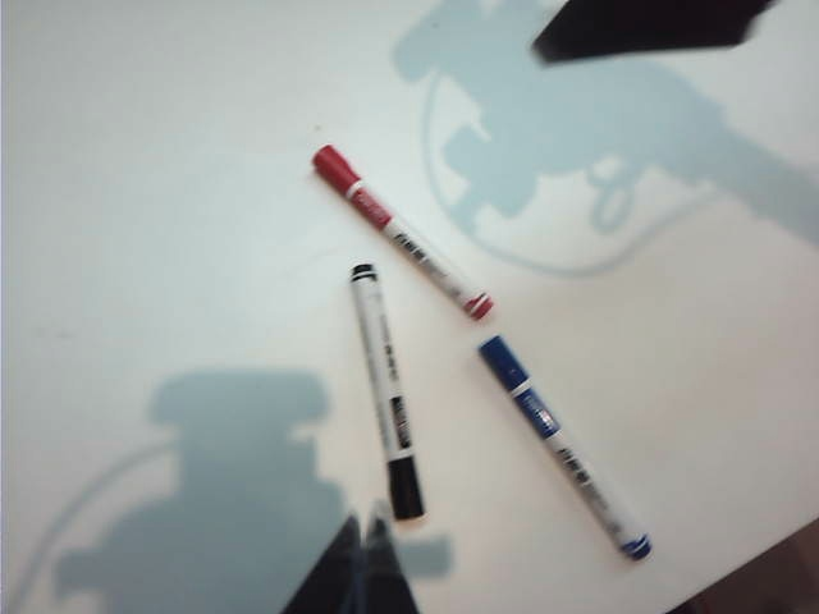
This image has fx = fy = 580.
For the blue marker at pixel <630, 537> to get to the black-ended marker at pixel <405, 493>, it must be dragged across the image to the left.
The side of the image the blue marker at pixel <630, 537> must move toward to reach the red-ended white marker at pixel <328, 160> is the left.
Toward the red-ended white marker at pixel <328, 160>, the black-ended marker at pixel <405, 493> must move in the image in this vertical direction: up.
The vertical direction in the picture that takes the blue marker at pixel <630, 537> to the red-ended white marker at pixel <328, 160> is up.
